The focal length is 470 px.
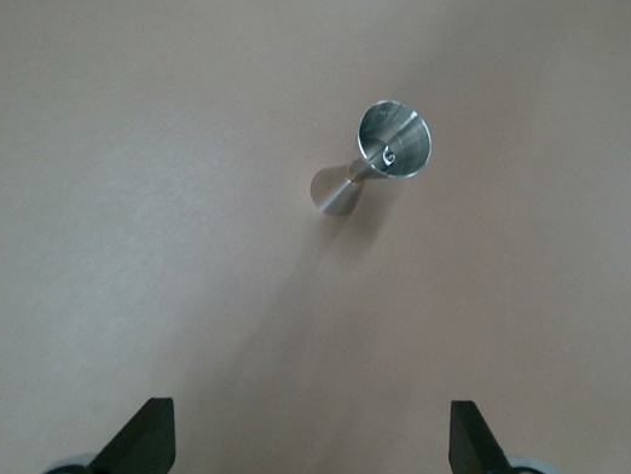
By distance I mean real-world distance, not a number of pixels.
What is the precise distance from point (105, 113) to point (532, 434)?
0.422 meters

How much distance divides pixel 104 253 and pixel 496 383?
0.321 meters

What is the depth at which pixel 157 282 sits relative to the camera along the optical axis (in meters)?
0.330

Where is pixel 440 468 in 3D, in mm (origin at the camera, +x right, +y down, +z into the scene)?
(98, 181, 360)

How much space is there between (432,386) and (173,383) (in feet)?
0.642

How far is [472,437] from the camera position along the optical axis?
0.122 m

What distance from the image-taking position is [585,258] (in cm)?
43.4

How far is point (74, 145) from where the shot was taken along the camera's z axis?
33.1cm

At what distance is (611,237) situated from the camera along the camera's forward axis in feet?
1.466

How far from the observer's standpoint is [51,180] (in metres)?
0.323

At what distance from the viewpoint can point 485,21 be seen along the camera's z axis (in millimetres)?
451

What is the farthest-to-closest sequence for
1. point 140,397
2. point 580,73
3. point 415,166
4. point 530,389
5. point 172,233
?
point 580,73, point 530,389, point 172,233, point 140,397, point 415,166

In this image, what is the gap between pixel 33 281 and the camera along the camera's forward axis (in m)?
0.310

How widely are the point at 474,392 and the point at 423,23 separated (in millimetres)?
333

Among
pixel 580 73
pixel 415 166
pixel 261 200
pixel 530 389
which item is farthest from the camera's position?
pixel 580 73

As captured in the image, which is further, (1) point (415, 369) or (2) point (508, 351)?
(2) point (508, 351)

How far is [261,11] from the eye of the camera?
387 millimetres

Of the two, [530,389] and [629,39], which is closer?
[530,389]

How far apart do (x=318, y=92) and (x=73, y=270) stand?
22.7 cm

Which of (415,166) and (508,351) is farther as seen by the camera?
(508,351)

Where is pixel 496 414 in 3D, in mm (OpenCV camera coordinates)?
(150, 147, 380)

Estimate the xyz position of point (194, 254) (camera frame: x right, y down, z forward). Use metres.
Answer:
(-0.086, 0.012, 0.339)

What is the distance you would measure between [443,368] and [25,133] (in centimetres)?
35.0
